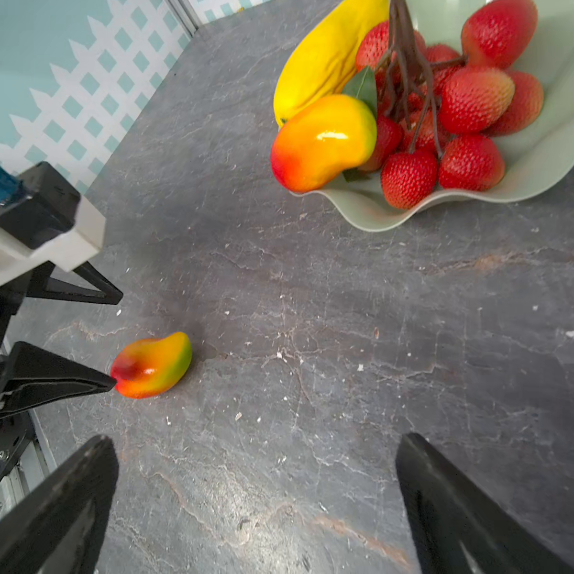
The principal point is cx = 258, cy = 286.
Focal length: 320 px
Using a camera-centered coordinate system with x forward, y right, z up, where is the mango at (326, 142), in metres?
(0.202, 0.044, 0.080)
